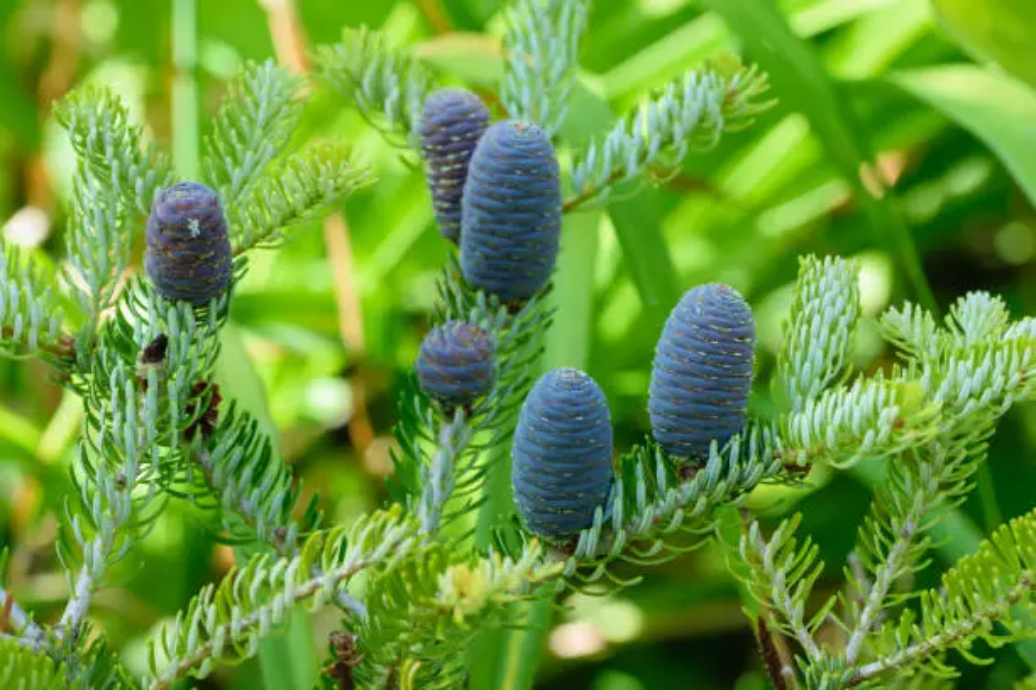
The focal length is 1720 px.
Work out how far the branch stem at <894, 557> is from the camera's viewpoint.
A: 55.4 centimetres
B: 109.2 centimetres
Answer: A
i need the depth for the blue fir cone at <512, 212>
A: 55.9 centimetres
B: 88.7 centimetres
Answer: A
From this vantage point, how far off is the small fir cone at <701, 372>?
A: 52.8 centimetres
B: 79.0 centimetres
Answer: A
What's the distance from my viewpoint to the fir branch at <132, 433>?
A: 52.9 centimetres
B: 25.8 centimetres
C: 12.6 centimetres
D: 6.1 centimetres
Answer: A
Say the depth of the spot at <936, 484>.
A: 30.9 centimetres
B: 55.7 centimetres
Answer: B
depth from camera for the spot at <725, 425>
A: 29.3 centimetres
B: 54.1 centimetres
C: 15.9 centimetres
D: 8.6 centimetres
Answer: B
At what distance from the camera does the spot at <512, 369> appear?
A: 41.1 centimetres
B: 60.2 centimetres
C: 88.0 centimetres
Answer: B
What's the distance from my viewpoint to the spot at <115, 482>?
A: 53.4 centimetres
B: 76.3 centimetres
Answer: A
